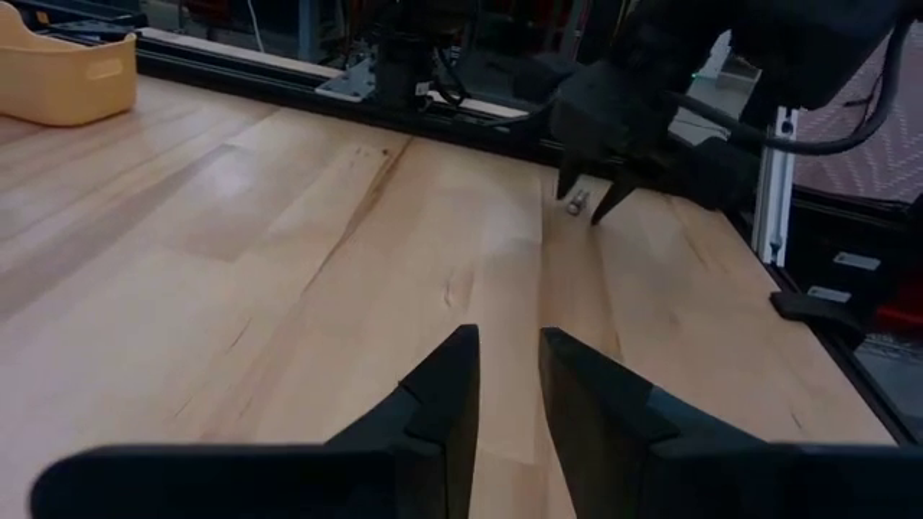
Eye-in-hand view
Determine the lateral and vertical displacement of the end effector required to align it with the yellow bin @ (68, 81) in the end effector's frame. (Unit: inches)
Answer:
left: 12.3 inches and up: 2.6 inches
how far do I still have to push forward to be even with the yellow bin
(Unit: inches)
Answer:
approx. 11.0 inches
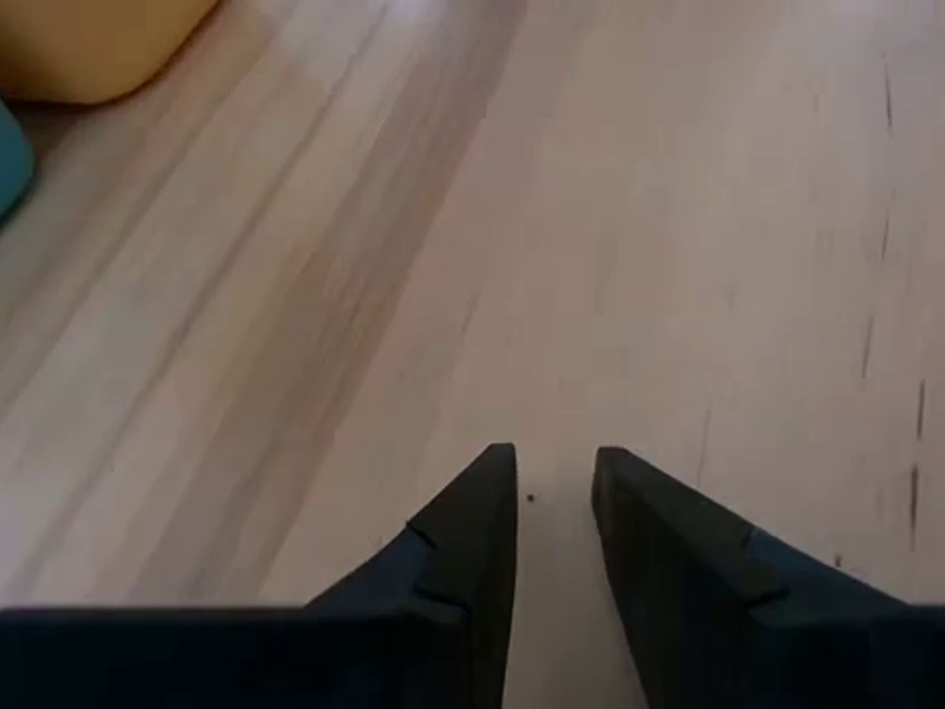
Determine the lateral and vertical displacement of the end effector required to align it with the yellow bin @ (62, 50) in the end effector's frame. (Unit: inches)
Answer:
left: 5.6 inches and up: 3.1 inches
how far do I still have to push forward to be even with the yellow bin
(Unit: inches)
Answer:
approx. 4.6 inches
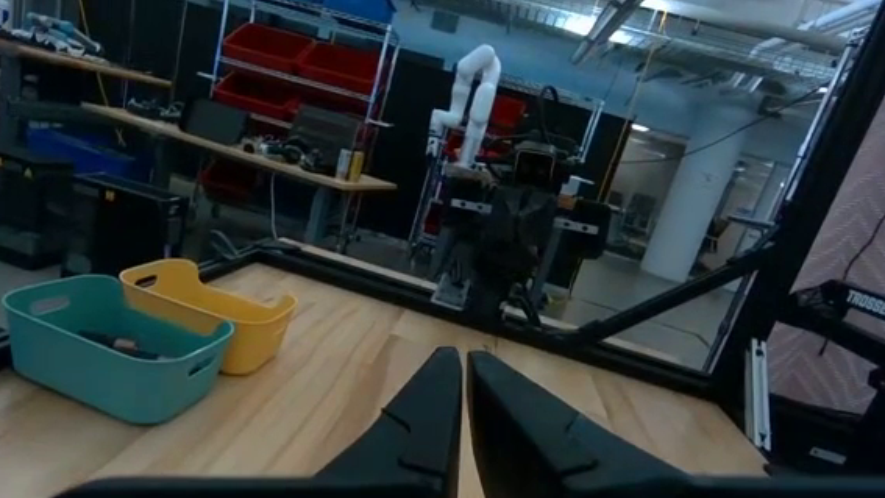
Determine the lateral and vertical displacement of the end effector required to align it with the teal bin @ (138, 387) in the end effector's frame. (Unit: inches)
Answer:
left: 8.1 inches and down: 5.3 inches
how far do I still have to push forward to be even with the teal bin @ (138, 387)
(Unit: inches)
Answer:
approx. 8.3 inches
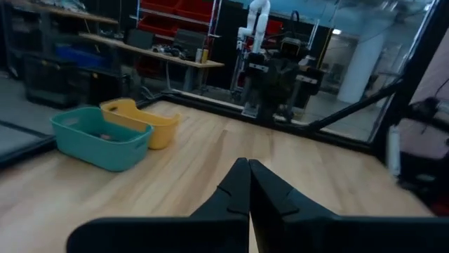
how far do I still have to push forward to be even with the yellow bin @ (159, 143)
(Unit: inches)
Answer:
approx. 13.1 inches
